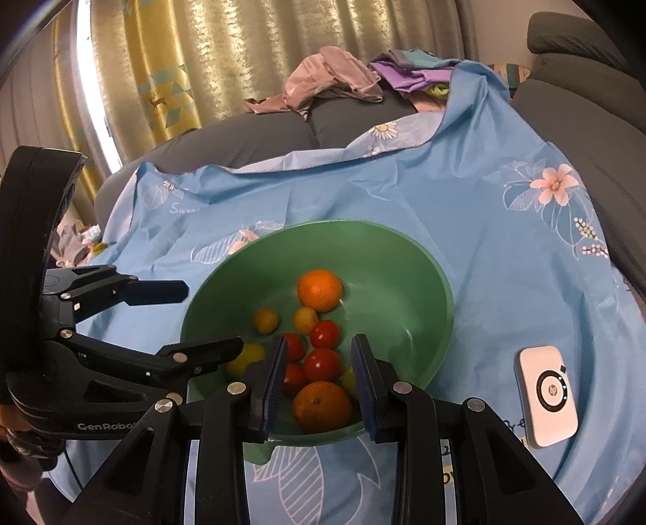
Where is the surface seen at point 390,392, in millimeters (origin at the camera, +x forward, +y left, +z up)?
(76, -23, -39)

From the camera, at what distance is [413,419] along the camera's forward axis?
62 mm

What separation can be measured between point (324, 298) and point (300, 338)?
46 millimetres

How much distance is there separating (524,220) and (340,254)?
0.355 metres

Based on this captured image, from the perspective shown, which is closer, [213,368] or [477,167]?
[213,368]

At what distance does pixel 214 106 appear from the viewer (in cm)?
78.3

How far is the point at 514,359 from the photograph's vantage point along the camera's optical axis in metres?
0.173

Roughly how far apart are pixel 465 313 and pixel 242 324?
0.754 ft

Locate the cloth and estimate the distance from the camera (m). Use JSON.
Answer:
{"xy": [464, 194], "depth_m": 0.409}

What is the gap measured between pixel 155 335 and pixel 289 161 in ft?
1.548

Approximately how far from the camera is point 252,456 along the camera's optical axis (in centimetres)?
10.1

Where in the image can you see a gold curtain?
(202,49)

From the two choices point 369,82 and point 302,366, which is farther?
point 369,82

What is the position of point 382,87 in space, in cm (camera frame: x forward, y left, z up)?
(50.0, -15.9, 49.8)

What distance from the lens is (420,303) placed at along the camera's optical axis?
0.646ft

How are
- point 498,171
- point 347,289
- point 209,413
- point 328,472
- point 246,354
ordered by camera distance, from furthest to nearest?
point 498,171 > point 347,289 > point 246,354 > point 328,472 > point 209,413

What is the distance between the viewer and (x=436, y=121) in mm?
442

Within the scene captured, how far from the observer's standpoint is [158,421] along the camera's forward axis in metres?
0.053

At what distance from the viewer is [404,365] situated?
187 mm
